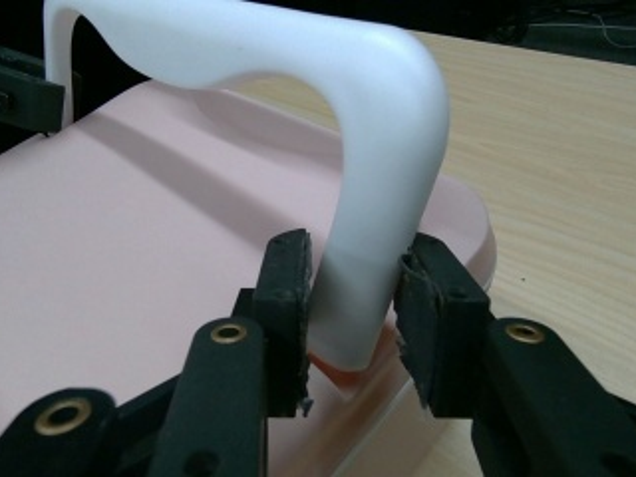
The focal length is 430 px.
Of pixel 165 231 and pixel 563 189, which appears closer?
pixel 165 231

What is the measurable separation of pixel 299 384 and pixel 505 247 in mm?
262

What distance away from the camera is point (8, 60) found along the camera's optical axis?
222 millimetres

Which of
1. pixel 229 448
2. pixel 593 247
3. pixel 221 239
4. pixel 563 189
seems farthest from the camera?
pixel 563 189

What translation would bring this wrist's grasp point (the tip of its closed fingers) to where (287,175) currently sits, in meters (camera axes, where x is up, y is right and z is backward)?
(0.034, -0.022, -0.078)

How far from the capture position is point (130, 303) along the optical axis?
157 millimetres

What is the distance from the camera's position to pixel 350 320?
0.100 m

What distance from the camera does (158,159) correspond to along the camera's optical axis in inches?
8.27

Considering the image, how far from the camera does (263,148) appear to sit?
206 mm

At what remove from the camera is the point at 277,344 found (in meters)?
0.075

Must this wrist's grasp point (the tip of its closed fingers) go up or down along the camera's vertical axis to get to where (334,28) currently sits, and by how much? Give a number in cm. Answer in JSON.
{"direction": "up", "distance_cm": 4.7}

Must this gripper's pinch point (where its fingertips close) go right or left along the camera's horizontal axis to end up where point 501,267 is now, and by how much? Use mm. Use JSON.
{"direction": "right", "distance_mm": 116}

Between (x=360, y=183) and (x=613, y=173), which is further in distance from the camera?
(x=613, y=173)

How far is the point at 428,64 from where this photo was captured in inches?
3.17

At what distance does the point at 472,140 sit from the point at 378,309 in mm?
329

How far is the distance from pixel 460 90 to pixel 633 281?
0.825 ft

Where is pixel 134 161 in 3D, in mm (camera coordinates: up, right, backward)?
(38, -91, -212)

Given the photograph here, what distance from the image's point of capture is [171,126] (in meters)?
0.228

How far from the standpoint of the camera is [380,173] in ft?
0.280

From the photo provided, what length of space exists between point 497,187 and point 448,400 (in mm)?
298

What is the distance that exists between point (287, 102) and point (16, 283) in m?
0.368

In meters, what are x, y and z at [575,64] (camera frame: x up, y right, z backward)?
(0.175, 0.259, -0.433)

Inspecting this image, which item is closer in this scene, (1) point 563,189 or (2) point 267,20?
(2) point 267,20

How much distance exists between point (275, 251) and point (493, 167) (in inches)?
12.27

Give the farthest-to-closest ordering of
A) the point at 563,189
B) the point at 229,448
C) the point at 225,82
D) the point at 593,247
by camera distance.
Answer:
the point at 563,189, the point at 593,247, the point at 225,82, the point at 229,448

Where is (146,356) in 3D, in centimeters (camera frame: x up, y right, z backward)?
(-3.7, -5.4, -13.4)

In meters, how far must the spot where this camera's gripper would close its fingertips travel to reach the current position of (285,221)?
0.065
